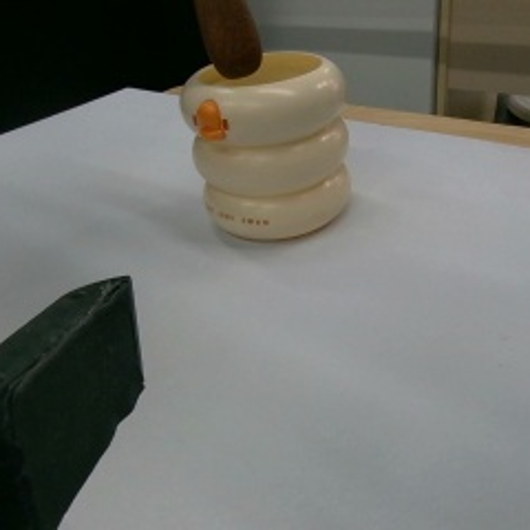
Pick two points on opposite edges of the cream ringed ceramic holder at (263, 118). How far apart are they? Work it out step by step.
Physical span ≈ 9.6 cm
Edges: (194, 152), (348, 139)
Span in pixels = √((348 - 194)² + (152 - 139)²) = 155 px
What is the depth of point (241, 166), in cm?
28.0
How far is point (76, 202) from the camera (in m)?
0.393
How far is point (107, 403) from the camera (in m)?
0.079
